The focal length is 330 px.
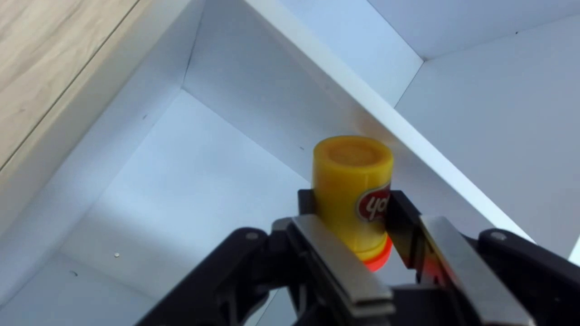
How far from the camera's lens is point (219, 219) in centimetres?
39.8

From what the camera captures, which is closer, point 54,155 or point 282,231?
point 54,155

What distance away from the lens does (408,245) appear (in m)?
0.138

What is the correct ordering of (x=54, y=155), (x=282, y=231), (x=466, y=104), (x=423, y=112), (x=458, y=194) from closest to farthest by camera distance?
(x=54, y=155)
(x=282, y=231)
(x=458, y=194)
(x=466, y=104)
(x=423, y=112)

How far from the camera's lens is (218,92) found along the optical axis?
0.963 ft

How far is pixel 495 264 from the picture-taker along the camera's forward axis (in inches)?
4.43

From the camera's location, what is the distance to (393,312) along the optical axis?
0.277 feet

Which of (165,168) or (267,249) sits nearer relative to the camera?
(267,249)

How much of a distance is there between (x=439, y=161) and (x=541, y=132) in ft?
0.525

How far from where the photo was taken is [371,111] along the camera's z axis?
14.6 centimetres

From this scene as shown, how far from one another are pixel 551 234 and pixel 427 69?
0.310m

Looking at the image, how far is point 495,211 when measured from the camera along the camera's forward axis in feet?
0.575

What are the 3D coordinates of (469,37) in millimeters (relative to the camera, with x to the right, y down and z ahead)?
(215, -154, 401)

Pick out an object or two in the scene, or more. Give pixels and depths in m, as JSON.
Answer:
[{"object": "orange-red lid", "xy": [380, 256], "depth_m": 0.159}, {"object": "small yellow jar", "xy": [344, 180], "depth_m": 0.138}]

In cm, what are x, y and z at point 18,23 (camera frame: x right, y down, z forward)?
(-28.7, -14.9, 35.0)

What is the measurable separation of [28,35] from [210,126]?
0.210 metres

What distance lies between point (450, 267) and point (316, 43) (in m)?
0.095

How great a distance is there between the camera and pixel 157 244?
1.228ft
